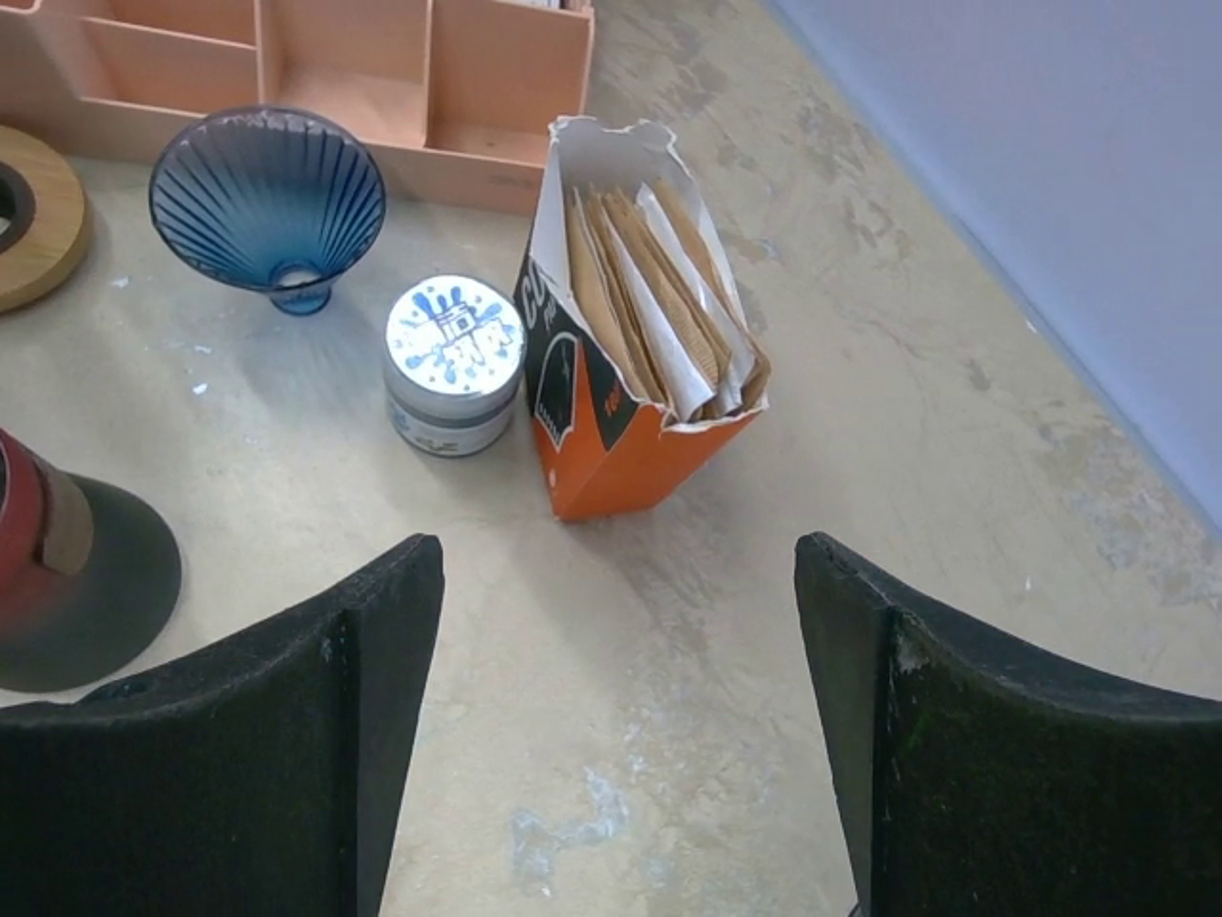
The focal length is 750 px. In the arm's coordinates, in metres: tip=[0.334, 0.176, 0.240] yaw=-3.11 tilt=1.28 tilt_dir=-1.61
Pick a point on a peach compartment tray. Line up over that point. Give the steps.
Peach compartment tray: pixel (451, 86)
Going straight down, the gripper lands at: (509, 674)
Gap right in the picture ≈ -0.056 m
Gap up in the picture ≈ 0.321 m
Picture right, in the arm's axes = (cos(yaw), sin(yaw)) = (cos(-3.11), sin(-3.11)) = (-1.000, -0.032)
Picture up, in the arm's axes = (-sin(yaw), cos(yaw)) = (0.032, -1.000)
Move = gap right · picture right + gap up · picture up = -0.056 · (-1.000, -0.032) + 0.321 · (0.032, -1.000) = (0.066, -0.319) m
Goal = tip + move = (0.334, 0.176) + (0.066, -0.319) = (0.400, -0.143) m
Length of the move = √(0.066² + (-0.319)²) = 0.326 m
Lined up to begin with (within 0.02 m)? 0.326 ≥ 0.02, so no
